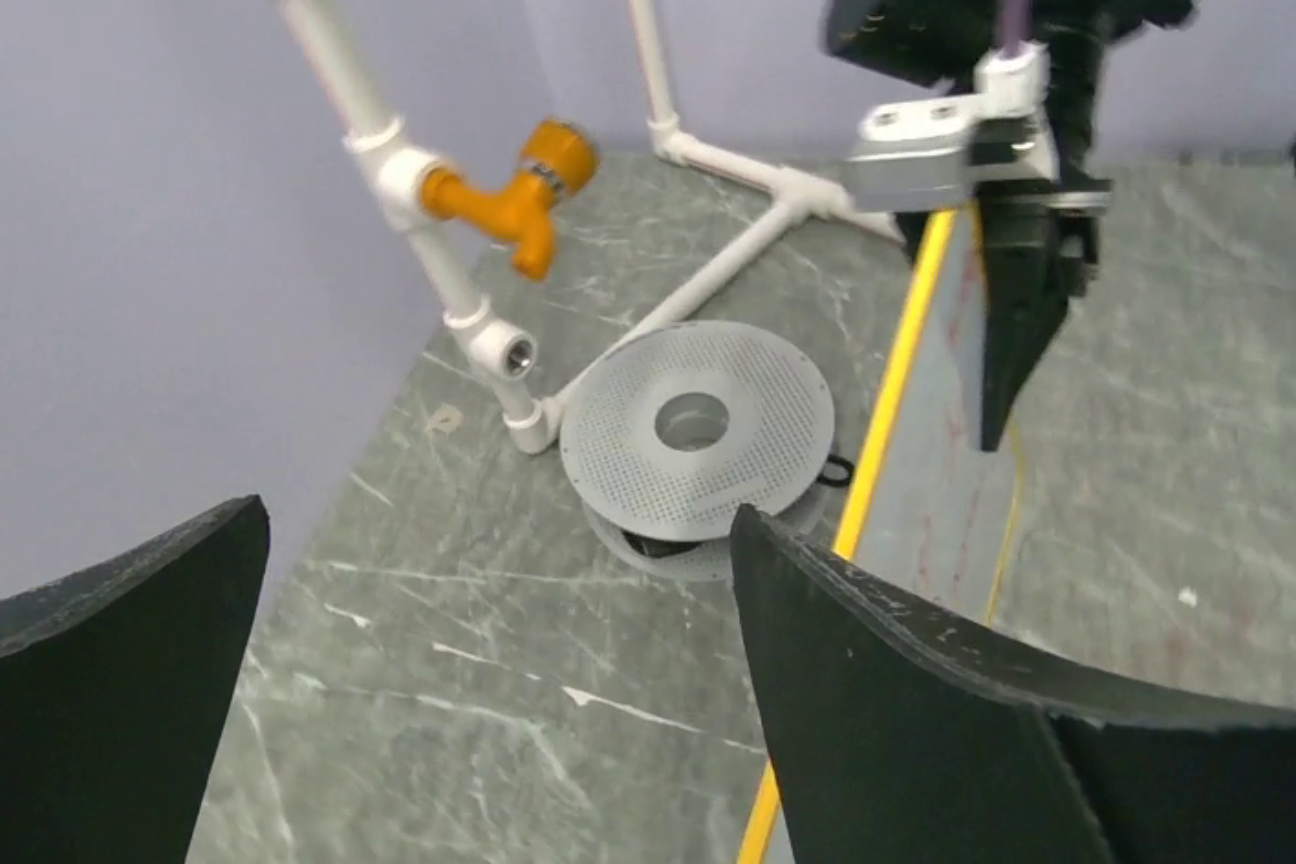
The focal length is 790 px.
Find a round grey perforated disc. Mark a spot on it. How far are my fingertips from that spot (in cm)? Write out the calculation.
Where the fingertips would meet: pixel (499, 522), depth ≈ 14.9 cm
Round grey perforated disc: pixel (698, 423), depth ≈ 60.5 cm
Ahead = object depth - fingertip depth = 60.5 - 14.9 = 45.6 cm
Right of the fingertips ≈ 13.3 cm
Down from the fingertips ≈ -2.2 cm
Distance = √(ahead² + right² + down²) = √(45.6² + 13.3² + (-2.2)²) = 47.6 cm
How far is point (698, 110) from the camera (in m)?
0.89
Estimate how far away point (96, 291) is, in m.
0.50
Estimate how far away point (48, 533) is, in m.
0.50
